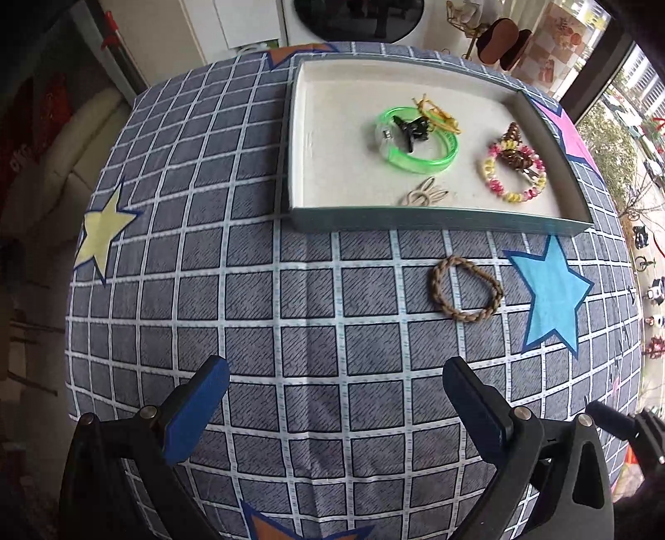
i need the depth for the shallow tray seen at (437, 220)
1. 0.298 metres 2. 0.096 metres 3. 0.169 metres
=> 3.
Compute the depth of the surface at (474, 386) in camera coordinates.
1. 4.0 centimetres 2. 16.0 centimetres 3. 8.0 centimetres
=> 3.
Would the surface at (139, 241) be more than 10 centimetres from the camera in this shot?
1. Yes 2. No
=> 1.
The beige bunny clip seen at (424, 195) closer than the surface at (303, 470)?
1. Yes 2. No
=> 2.
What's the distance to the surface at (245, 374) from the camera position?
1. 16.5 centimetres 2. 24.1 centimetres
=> 1.
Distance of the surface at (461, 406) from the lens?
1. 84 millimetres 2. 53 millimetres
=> 1.
